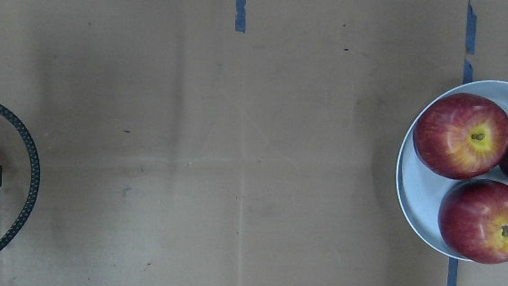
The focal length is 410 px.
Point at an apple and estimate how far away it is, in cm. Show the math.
Position in the image: (461, 134)
Edges: (442, 175), (481, 96)
Size in pixels = √((481 − 442)² + (175 − 96)²) = 88 px
Physical size ≈ 7.5 cm
Depth = focal length × physical size ÷ size in pixels = 410 × 7.5 ÷ 88 = 34.9 cm
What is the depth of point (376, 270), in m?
0.447
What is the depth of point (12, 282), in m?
0.446
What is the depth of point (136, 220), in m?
0.440
